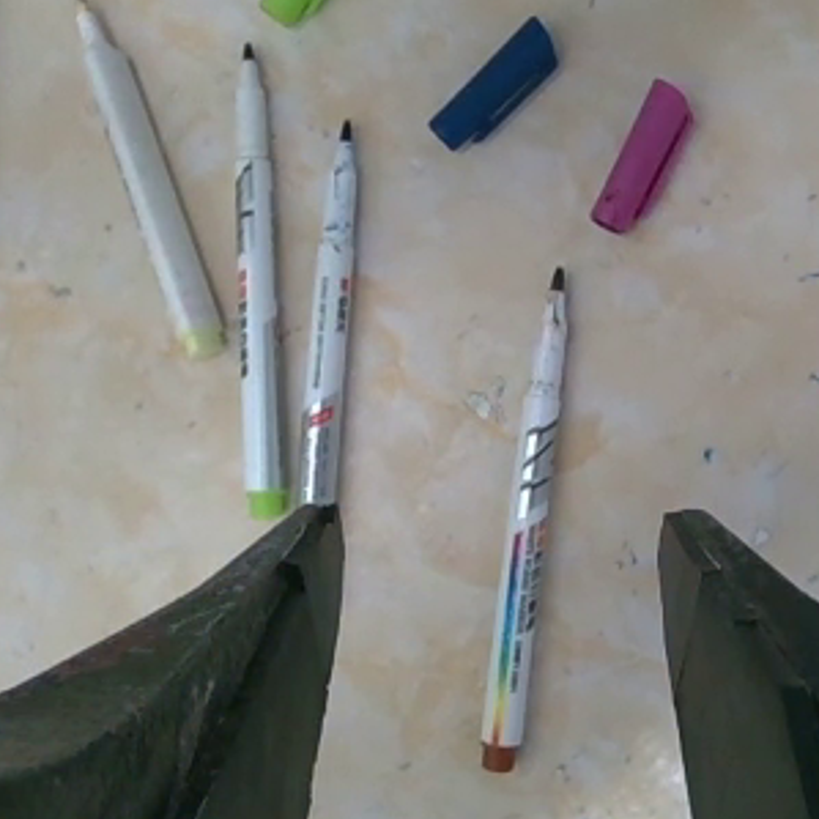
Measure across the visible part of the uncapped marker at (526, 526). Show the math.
Physical size ≈ 13.6 cm
Edges: (498, 772), (557, 266)
Size in the image = √((557 − 498)² + (772 − 266)²) = 509 px
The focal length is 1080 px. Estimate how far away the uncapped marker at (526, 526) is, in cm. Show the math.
Distance from the camera = focal length × physical size ÷ size in the image = 1080 × 13.6 ÷ 509 = 28.9 cm
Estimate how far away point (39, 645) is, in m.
0.30
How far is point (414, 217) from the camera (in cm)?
30.3
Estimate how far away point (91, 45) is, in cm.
30.5
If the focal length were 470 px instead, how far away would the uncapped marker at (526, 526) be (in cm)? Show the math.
Distance from the camera = focal length × physical size ÷ size in the image = 470 × 13.6 ÷ 509 = 12.6 cm
